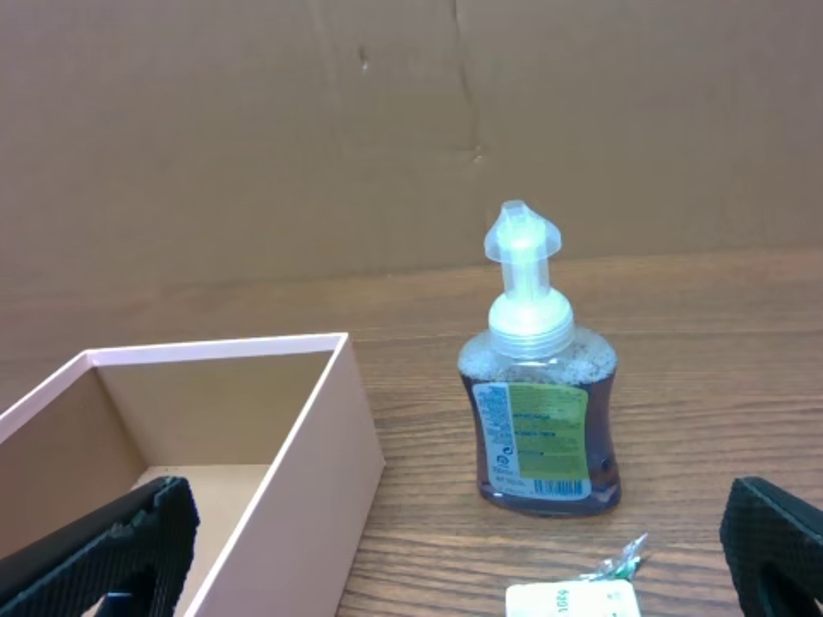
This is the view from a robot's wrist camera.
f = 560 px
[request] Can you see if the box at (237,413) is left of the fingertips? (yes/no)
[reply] yes
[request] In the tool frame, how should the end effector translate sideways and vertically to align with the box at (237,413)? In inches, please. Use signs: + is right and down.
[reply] [-5.7, 5.9]
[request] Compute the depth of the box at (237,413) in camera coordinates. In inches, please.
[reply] 14.6
